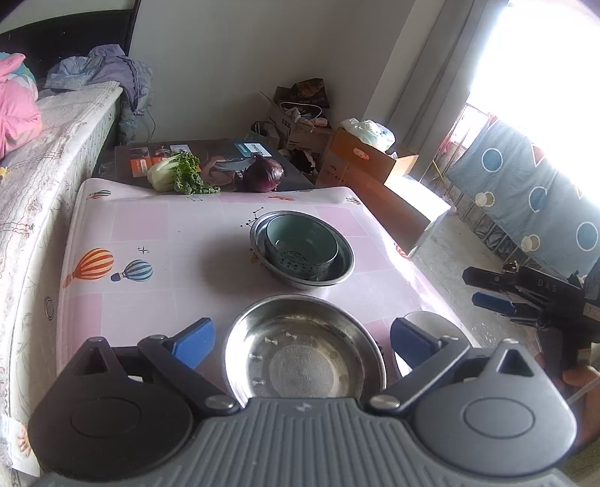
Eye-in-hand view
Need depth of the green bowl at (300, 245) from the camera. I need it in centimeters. ~45.9 cm
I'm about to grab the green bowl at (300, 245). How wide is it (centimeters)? ~10.8 cm
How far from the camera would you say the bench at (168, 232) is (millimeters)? ~414 mm
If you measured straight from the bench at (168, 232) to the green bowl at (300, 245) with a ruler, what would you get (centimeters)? ~21.7 cm
